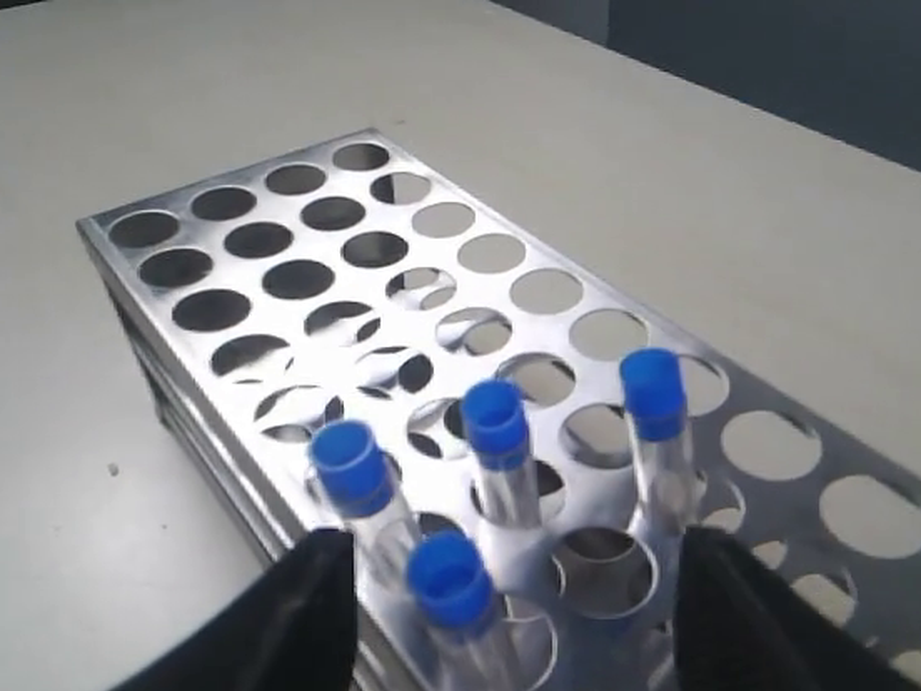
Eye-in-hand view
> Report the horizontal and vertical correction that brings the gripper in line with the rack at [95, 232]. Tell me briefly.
0.131 m to the left and 0.020 m up.
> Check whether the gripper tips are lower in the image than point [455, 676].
No.
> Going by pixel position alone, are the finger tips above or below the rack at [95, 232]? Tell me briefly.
In the picture, the finger tips are below the rack at [95, 232].
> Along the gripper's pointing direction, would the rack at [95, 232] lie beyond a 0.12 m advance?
yes
